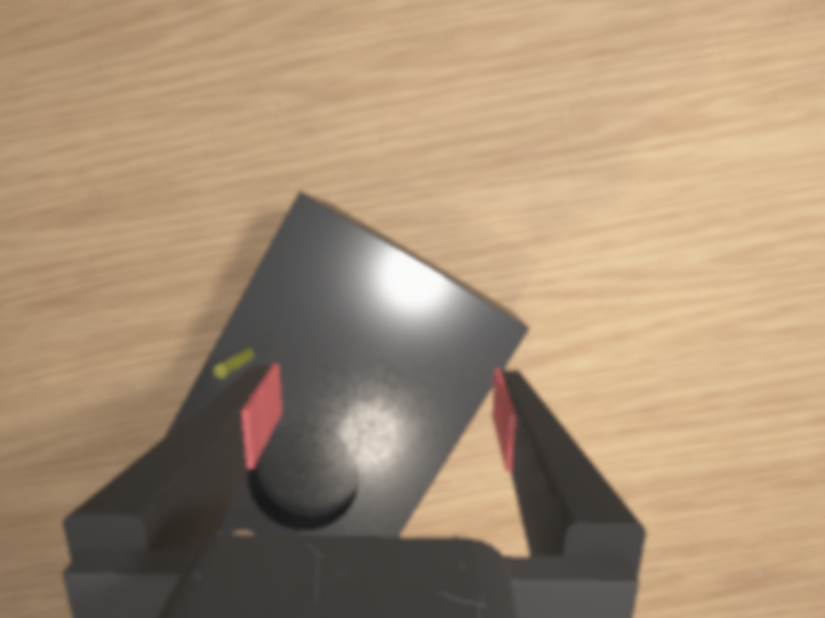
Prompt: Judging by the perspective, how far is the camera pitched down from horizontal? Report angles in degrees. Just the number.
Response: 82

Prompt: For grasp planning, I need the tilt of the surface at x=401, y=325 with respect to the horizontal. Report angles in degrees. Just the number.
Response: 0

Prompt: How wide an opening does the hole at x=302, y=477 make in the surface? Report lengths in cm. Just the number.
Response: 5.0

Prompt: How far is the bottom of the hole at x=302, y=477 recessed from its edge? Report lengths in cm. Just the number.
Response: 1.3

